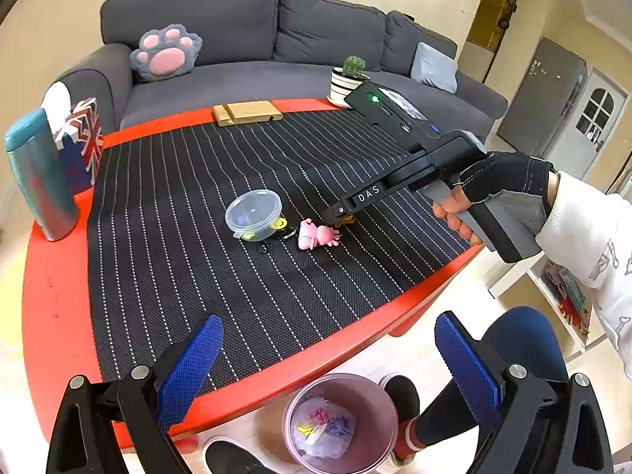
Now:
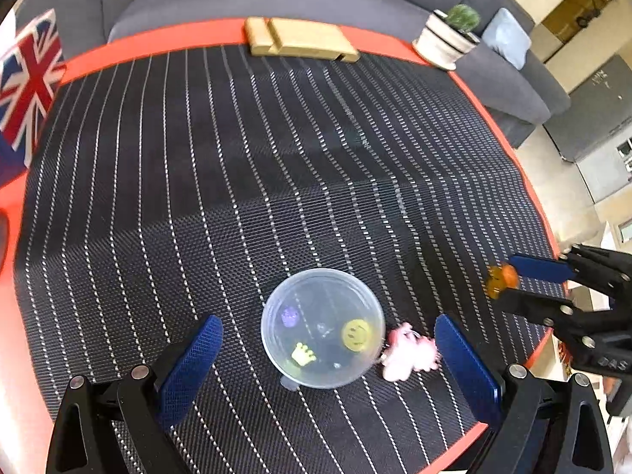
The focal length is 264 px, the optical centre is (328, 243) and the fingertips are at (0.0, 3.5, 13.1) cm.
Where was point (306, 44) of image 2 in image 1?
[249, 114]
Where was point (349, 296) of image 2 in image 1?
[267, 198]
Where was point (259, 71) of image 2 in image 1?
[224, 134]
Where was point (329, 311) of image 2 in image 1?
[256, 204]
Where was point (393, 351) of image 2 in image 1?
[301, 231]
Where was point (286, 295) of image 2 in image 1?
[236, 203]
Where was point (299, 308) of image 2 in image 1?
[242, 206]
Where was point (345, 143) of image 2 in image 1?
[274, 158]
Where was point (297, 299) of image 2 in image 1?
[241, 203]
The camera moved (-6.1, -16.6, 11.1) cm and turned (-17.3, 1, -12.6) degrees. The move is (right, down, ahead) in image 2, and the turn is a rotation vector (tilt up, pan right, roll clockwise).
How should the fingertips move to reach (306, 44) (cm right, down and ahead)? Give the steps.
Match in image 1: (249, 114)
Lens distortion: too large to triangulate
Depth ~ 22.5 cm
Right of the camera ~ -2.4 cm
Down from the camera ~ -21.6 cm
From the fingertips = (right, down, depth) - fingertips = (-2.4, -21.6, 22.5) - (0.0, 3.5, 13.1) = (-2.4, -25.1, 9.4) cm
Between the fingers? no
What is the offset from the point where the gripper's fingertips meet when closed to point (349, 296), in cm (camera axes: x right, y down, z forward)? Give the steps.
Match in image 1: (267, 198)
Lens distortion: small
Corrected for the turn = (267, 198) rotated by (17.3, -1, 12.6) degrees = (277, 94)
Disparity in y = 94 - 296 = -202 px
Pixels from centre = 94 - 243 = -149 px
Depth = (focal length * move down - pixels from centre * move ahead) / disparity = (264 * (-16.6) - (-149) * 11.1) / (-202) = (-4382.4 - (-1653.9)) / (-202) = -2728.5 / (-202) = 13.5 cm
Right of the camera = (x - centre x) * depth / focal length = (349 - 328) * 13.5 / 264 = 1.1 cm
Down from the camera = (y - centre y) * depth / focal length = (296 - 243) * 13.5 / 264 = 2.7 cm
From the fingertips = (right, down, depth) - fingertips = (1.1, 2.7, 13.5) - (0.0, 3.5, 13.1) = (1.1, -0.8, 0.4) cm
Between the fingers? maybe
